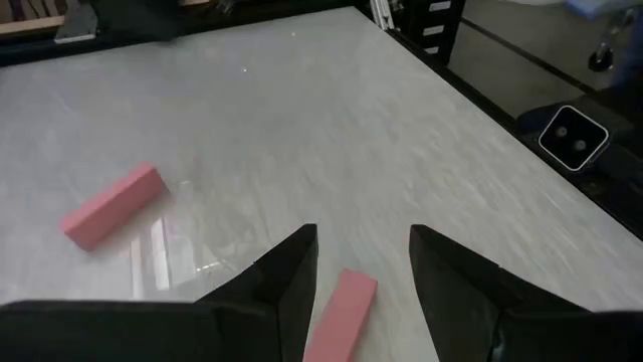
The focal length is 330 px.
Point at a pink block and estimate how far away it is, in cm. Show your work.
Position in the image: (105, 211)
Edges: (103, 192), (125, 221)
Span in pixels = sqrt((125 - 103)**2 + (221 - 192)**2) = 36 px
Actual span ~ 2.7 cm
Distance = focal length * actual span / span in pixels = 330 * 2.7 / 36 = 24.8 cm
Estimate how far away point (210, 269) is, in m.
0.23
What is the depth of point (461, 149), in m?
0.30
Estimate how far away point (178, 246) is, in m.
0.24
